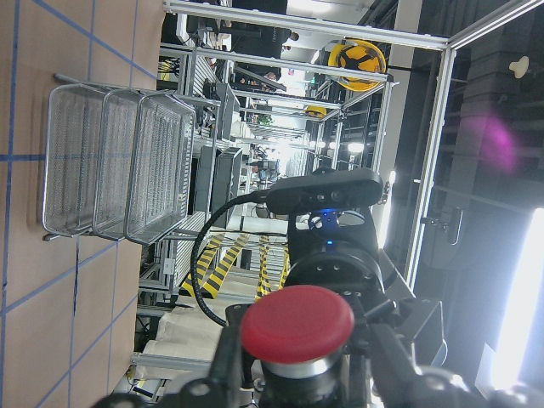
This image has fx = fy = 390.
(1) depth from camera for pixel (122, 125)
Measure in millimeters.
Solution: 731 millimeters
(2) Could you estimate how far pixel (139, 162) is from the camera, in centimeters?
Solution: 68.0 centimeters
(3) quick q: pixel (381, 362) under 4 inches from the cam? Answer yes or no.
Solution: no
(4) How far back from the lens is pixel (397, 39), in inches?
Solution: 49.1 inches
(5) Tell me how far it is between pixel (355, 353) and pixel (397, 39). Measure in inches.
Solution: 49.9 inches
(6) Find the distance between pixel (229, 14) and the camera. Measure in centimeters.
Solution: 121.4 centimeters
